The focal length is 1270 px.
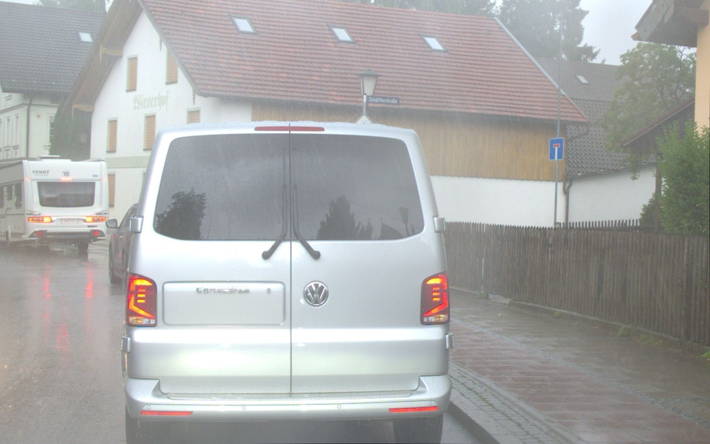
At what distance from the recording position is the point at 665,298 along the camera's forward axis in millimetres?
12874

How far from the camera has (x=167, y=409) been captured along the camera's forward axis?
653 centimetres

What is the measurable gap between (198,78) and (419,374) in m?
37.7

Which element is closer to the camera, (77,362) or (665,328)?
(77,362)

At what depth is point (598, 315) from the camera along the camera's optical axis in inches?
575

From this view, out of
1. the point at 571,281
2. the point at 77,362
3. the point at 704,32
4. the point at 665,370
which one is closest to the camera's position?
the point at 77,362

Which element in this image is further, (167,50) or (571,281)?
(167,50)

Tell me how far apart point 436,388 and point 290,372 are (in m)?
0.77

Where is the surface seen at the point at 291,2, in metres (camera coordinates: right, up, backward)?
(-2.31, 8.08, -47.87)

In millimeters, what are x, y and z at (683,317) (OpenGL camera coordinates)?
(3216, -963, -12316)

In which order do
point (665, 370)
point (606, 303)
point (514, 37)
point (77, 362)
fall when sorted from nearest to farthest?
point (77, 362) → point (665, 370) → point (606, 303) → point (514, 37)

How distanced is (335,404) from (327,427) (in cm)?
12

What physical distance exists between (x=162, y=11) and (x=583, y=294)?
3132 cm

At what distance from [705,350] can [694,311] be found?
50cm

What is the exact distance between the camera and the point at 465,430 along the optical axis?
664 cm

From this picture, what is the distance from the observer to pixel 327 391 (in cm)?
662

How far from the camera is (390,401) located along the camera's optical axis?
21.9ft

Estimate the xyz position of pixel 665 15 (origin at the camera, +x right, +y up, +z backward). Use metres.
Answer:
(4.33, 2.77, -17.51)

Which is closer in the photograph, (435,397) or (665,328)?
(435,397)

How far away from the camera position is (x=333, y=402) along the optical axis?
6627 millimetres

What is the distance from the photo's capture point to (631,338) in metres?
13.3

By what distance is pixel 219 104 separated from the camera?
42.0 m

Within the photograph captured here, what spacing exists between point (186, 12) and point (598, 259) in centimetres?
3184
